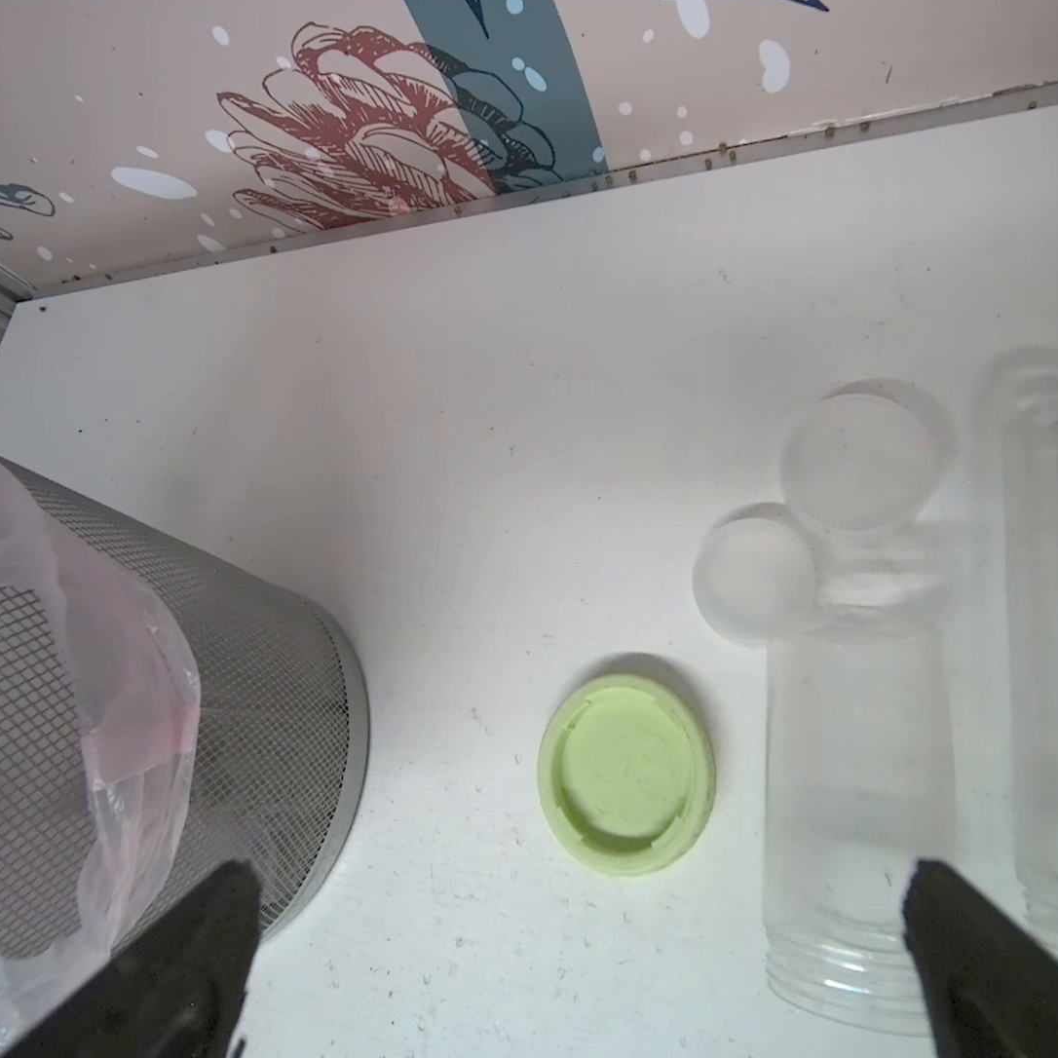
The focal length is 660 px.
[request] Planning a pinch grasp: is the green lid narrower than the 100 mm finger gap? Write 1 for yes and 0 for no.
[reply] 1
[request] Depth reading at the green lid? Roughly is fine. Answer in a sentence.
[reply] The green lid sits about 300 mm away.
